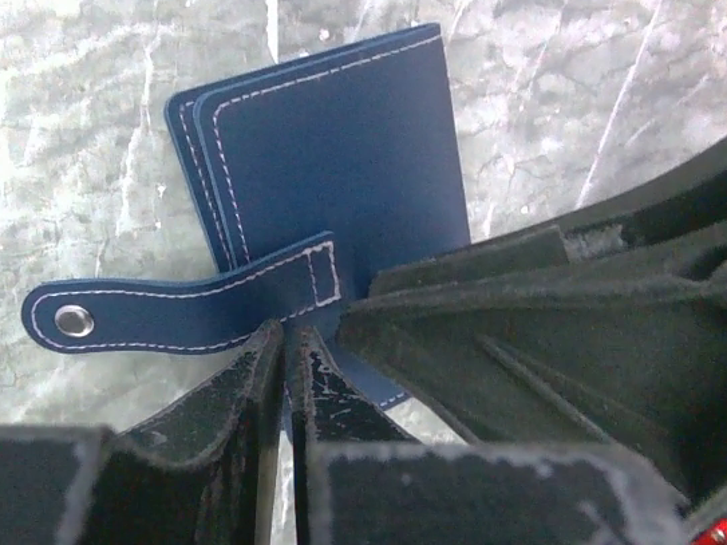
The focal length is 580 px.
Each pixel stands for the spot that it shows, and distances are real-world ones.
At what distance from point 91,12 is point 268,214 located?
0.063 meters

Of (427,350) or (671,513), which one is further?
(427,350)

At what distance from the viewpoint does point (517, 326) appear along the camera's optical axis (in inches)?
4.76

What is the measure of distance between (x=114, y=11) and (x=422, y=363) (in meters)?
0.110

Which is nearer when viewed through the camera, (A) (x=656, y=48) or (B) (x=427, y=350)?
(B) (x=427, y=350)

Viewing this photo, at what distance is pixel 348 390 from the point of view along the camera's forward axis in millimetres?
99

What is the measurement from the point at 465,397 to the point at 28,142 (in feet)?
0.385

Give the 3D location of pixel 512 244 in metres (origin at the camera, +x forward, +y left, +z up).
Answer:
(0.139, -0.034, 0.007)

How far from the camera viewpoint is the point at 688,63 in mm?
226

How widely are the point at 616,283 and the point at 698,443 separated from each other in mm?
36

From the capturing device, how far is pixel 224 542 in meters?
0.060

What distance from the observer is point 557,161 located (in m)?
0.208

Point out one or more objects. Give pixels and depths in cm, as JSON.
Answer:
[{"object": "loose strap", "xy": [174, 308], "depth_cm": 13.8}, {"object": "card holder", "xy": [335, 168], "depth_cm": 14.8}]

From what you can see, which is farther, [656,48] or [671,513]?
[656,48]

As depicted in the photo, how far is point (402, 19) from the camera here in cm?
16.6

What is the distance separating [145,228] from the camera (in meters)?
0.148

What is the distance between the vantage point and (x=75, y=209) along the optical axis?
0.453 feet

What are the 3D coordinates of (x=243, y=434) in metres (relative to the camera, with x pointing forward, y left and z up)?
(0.080, 0.017, -0.023)
